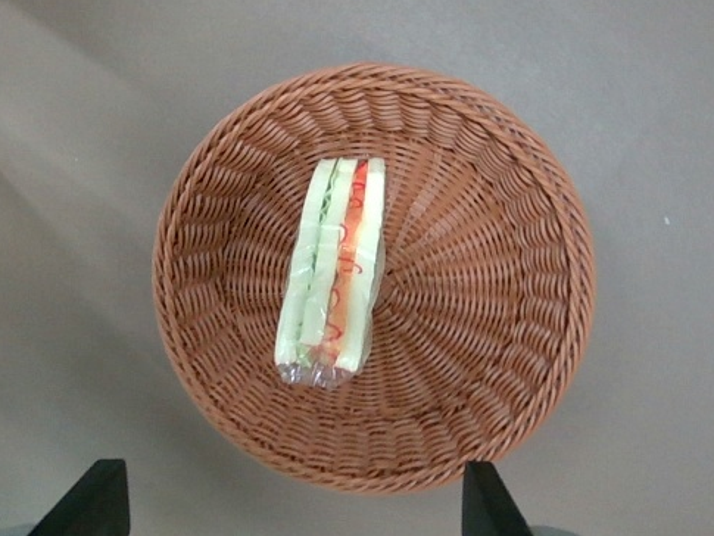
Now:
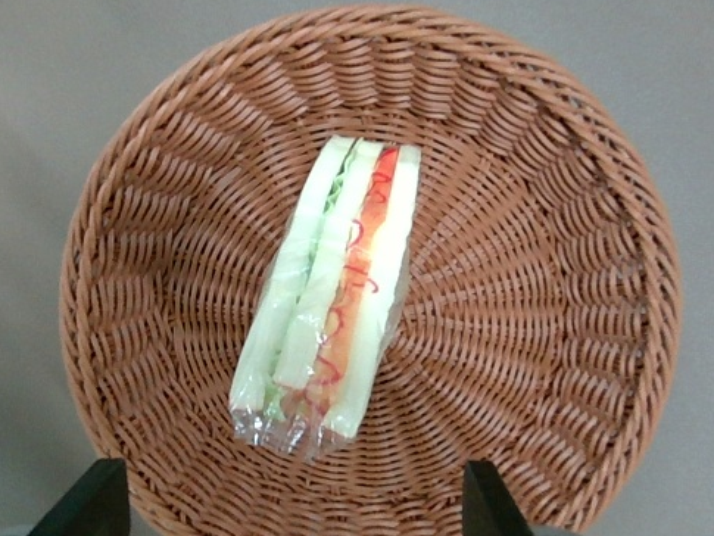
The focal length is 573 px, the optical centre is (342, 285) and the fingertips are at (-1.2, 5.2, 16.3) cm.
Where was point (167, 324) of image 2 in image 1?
[230, 314]
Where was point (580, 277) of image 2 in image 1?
[523, 226]
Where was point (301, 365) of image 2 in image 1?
[314, 330]
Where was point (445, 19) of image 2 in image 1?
[381, 68]
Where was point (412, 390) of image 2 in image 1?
[415, 332]
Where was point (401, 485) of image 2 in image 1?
[420, 402]
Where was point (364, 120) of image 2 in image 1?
[342, 141]
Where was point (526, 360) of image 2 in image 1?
[495, 296]
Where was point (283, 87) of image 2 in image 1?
[278, 133]
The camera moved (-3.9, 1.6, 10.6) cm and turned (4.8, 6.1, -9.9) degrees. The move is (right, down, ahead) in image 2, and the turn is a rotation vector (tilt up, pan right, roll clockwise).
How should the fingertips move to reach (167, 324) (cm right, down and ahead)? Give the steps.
Same point in image 1: (230, 314)
Lens distortion: small, but the point shifts too little to triangulate reliably
Depth by eye ≈ 31.5 cm
Right of the camera = (x - centre x) * depth / focal length = (167 - 342) * 31.5 / 573 = -9.6 cm
Down from the camera = (y - centre y) * depth / focal length = (324 - 285) * 31.5 / 573 = 2.1 cm
From the fingertips = (right, down, depth) - fingertips = (-9.6, 2.1, 31.5) - (-1.2, 5.2, 16.3) = (-8.4, -3.1, 15.2) cm
Would the fingertips close on that exact spot? no
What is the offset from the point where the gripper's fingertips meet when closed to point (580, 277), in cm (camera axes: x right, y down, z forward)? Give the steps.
Same point in image 1: (523, 226)
Lens distortion: small
Corrected for the turn = (523, 226) rotated by (-4.8, -6.1, 9.9) degrees = (461, 301)
Parallax in x = 461 - 580 = -119 px
Pixels from centre = 461 - 342 = 119 px
Depth = (focal length * move right - pixels from centre * move ahead) / parallax = (573 * (-3.9) - 119 * 10.6) / (-119) = (-2234.7 - 1261.4) / (-119) = -3496.1 / (-119) = 29.4 cm
Right of the camera = (x - centre x) * depth / focal length = (580 - 342) * 29.4 / 573 = 12.2 cm
Down from the camera = (y - centre y) * depth / focal length = (277 - 285) * 29.4 / 573 = -0.4 cm
From the fingertips = (right, down, depth) - fingertips = (12.2, -0.4, 29.4) - (-1.2, 5.2, 16.3) = (13.4, -5.6, 13.1) cm
Would the fingertips close on that exact spot? no
